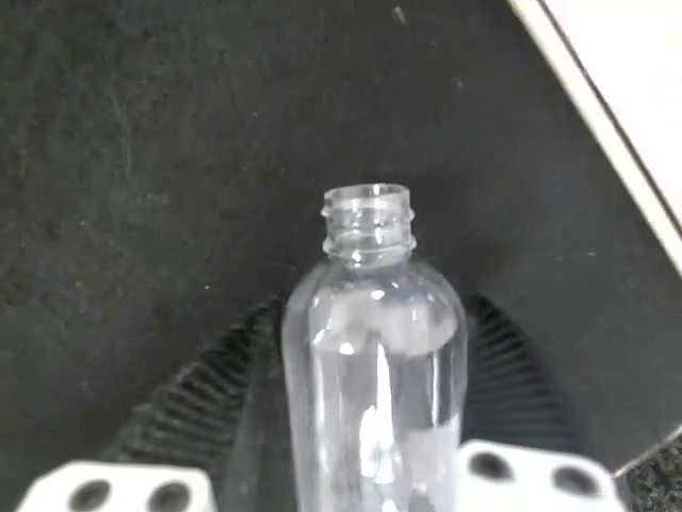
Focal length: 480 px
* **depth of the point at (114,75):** 0.110m.
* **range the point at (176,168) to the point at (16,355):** 0.067m.
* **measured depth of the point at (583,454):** 0.080m.
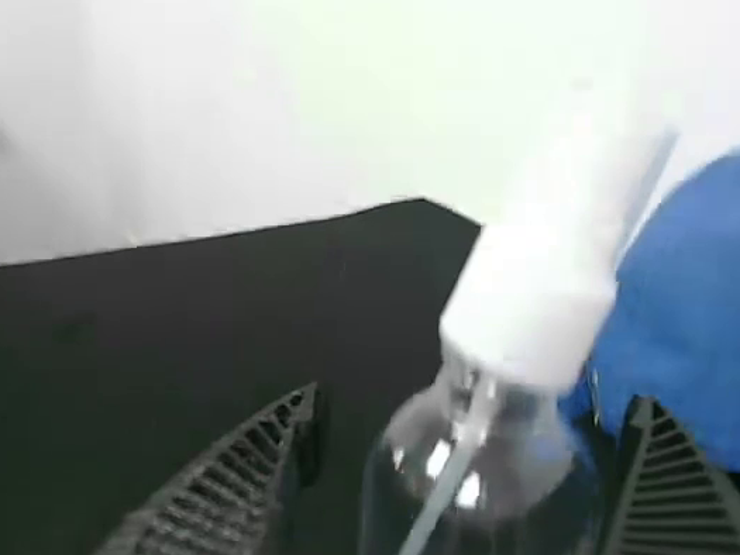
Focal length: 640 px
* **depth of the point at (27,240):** 1.621m.
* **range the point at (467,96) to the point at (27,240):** 1.460m.
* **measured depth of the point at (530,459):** 0.106m.
